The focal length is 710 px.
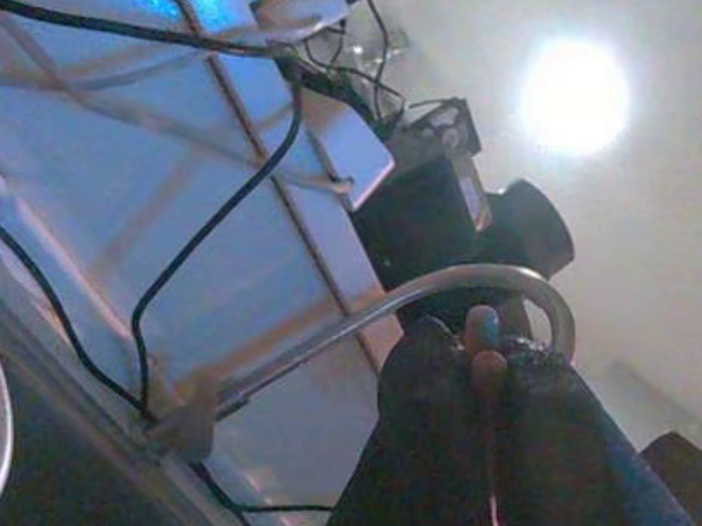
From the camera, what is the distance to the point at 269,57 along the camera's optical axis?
0.495 metres

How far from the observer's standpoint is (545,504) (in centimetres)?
6.1

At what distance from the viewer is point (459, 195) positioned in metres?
0.722

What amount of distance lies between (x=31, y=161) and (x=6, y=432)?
1.143 ft

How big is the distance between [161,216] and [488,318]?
468mm

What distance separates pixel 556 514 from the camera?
0.060 meters

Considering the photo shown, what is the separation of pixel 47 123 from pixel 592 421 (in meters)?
0.487

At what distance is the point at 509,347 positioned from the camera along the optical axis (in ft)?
0.300

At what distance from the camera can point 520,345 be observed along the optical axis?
0.091m

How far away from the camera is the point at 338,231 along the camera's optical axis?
0.574 meters

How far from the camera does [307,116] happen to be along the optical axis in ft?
1.734

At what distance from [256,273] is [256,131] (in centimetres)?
11.9

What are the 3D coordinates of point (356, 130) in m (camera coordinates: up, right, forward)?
(0.097, 0.004, 0.530)

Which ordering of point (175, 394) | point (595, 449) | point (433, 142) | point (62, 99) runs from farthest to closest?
1. point (433, 142)
2. point (175, 394)
3. point (62, 99)
4. point (595, 449)

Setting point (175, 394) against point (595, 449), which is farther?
point (175, 394)

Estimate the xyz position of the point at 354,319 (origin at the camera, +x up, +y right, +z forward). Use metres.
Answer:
(-0.049, 0.002, 0.576)

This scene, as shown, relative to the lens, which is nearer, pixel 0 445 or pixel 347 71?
pixel 0 445

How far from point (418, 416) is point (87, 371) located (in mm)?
514

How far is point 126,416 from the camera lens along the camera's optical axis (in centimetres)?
55.7

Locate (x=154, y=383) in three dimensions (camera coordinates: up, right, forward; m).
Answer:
(-0.101, -0.161, 0.577)

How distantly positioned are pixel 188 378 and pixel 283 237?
14.5 cm

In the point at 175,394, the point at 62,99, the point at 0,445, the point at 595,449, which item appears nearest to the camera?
the point at 595,449
